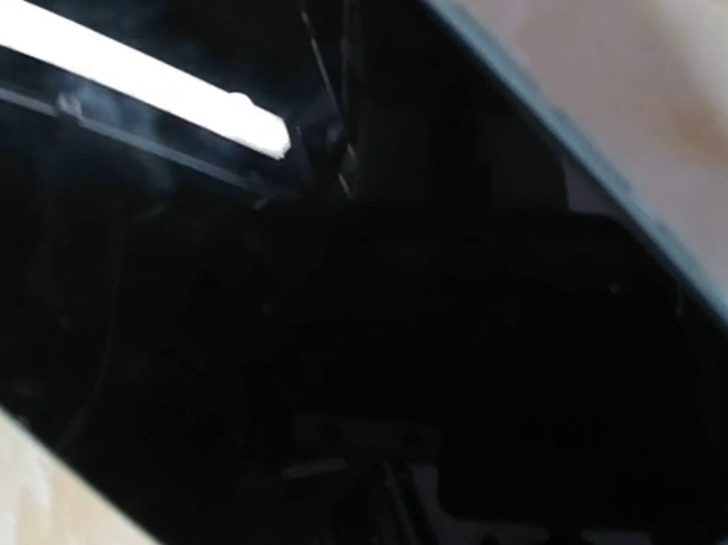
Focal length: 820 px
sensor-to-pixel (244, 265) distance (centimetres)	8.3
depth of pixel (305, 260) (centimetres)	8.2
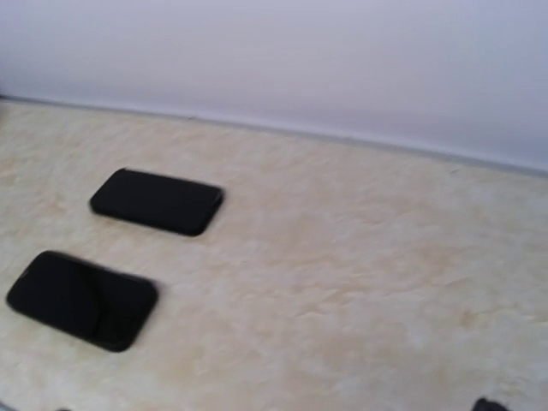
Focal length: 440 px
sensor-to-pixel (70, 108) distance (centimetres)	70.1
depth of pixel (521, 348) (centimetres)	33.5
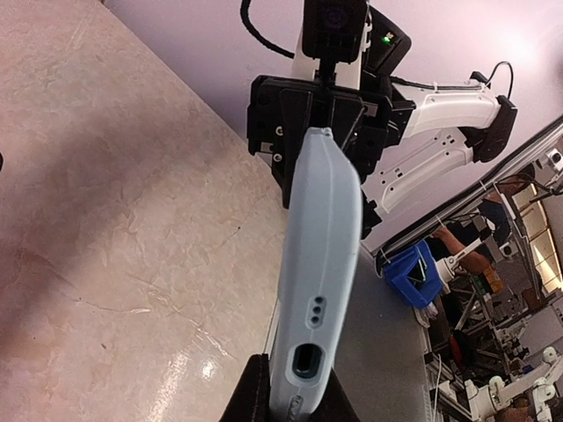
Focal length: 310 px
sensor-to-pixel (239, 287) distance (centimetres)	38.5
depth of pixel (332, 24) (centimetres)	15.2
